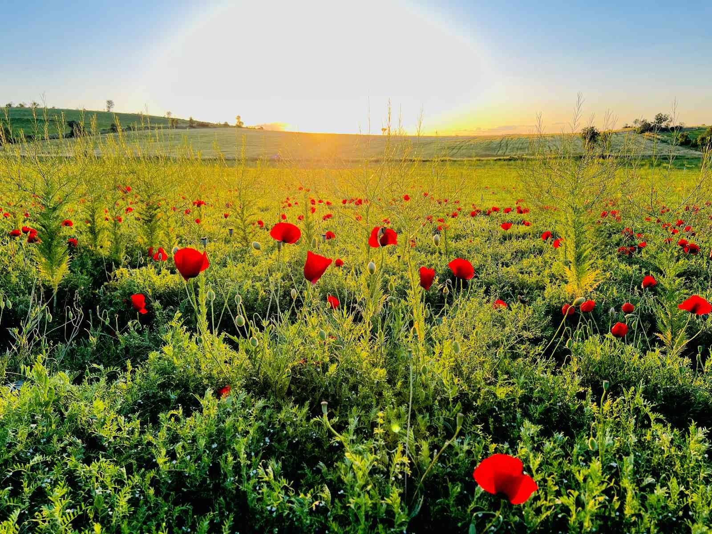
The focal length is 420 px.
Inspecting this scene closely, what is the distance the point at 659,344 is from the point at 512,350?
1.55 m

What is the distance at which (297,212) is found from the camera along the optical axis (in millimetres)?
9273

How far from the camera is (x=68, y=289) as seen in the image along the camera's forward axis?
14.7 feet

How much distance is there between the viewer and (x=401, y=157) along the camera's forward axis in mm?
3408

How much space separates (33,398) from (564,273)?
4.92m

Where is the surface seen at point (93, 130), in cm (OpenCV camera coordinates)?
(-347, -181, 561)

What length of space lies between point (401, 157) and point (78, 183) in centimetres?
351

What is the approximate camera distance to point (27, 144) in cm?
484

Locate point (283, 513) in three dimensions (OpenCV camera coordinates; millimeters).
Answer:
(-275, 932, 1606)

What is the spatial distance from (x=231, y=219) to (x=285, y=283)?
14.7 ft

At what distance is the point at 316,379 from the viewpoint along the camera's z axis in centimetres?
247

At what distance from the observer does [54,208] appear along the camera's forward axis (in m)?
4.22

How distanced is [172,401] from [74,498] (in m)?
0.62

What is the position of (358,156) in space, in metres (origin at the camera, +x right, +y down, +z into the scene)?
(0.02, -0.96, 3.68)

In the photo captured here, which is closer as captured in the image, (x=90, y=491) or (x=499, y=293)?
(x=90, y=491)

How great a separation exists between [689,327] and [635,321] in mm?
1132

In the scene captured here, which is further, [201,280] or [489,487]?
[201,280]

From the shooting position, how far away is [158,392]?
237 cm

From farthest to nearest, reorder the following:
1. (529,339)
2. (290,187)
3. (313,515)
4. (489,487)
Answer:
(290,187) → (529,339) → (313,515) → (489,487)

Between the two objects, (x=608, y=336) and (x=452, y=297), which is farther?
(x=452, y=297)

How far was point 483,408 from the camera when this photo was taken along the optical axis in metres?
2.29

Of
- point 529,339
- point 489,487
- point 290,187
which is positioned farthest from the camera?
point 290,187

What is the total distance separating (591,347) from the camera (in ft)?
9.39
